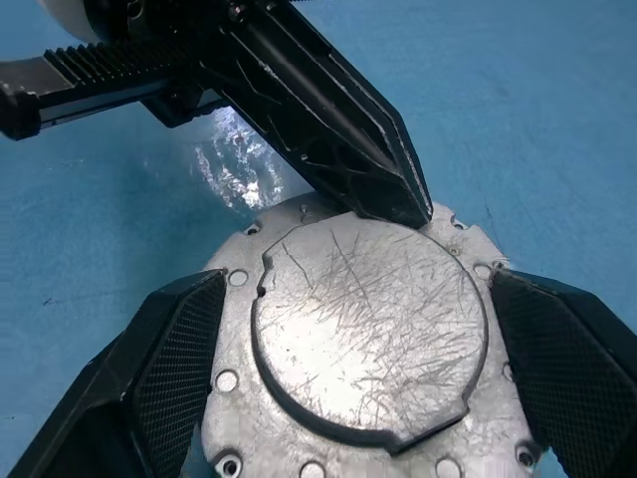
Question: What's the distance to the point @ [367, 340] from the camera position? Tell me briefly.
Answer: Maybe 3.4 in.

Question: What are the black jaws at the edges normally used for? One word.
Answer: Gripping

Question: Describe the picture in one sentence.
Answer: A scratched silver metal part with a raised round plate and holes around its rim sits between black gripper fingers, with a black ridged tool touching its top edge, above a blue surface.

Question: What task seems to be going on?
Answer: Gripping or handling a metal part

